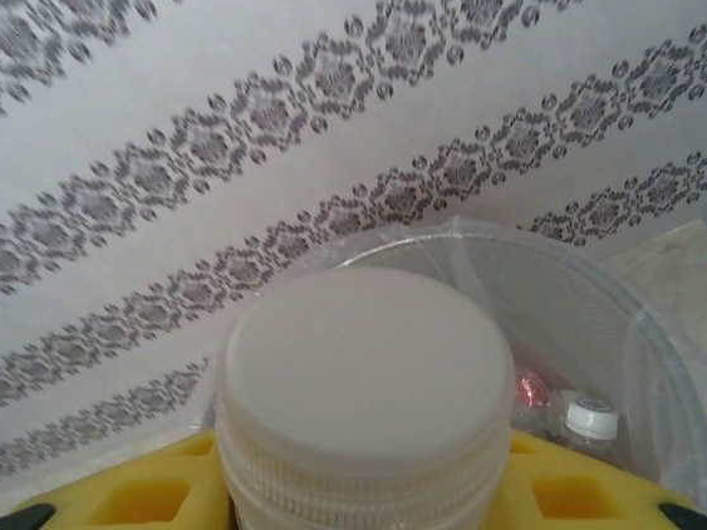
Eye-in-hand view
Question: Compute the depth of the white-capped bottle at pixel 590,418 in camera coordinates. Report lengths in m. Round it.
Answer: 0.31 m

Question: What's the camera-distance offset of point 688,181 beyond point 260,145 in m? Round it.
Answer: 0.08 m

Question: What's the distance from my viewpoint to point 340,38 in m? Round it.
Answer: 0.36 m

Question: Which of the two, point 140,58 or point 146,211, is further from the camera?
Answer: point 146,211

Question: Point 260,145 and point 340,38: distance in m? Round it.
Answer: 0.11 m

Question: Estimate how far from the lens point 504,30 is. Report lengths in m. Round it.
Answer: 0.37 m

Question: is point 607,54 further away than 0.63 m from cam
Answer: no

